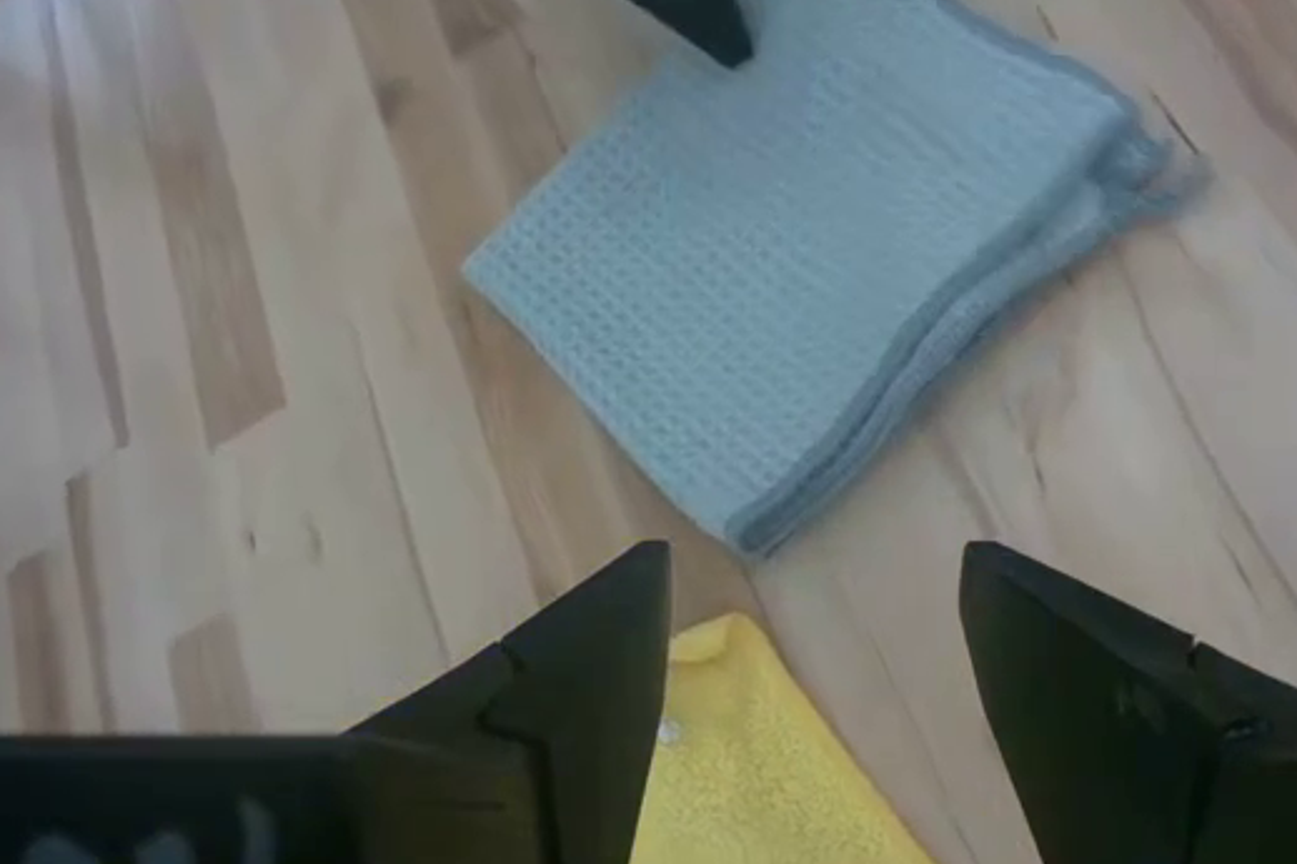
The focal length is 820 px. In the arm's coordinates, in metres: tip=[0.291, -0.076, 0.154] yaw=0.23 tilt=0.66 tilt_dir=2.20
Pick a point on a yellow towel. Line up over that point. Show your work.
Yellow towel: at (762, 805)
Where the gripper would land: (922, 605)
Error right in the picture ≈ -0.054 m
Error up in the picture ≈ -0.063 m
Picture right, in the arm's axes = (cos(yaw), sin(yaw)) = (cos(0.23), sin(0.23)) = (0.974, 0.228)
Picture up, in the arm's axes = (-sin(yaw), cos(yaw)) = (-0.228, 0.974)
Move = error right × picture right + error up × picture up = -0.054 × (0.974, 0.228) + (-0.063) × (-0.228, 0.974) = (-0.038, -0.074) m
Goal = tip + move = (0.291, -0.076) + (-0.038, -0.074) = (0.253, -0.150) m
Distance to move = √((-0.038)² + (-0.074)²) = 0.083 m
Lined up already (within 0.02 m)? 0.083 ≥ 0.02, so no
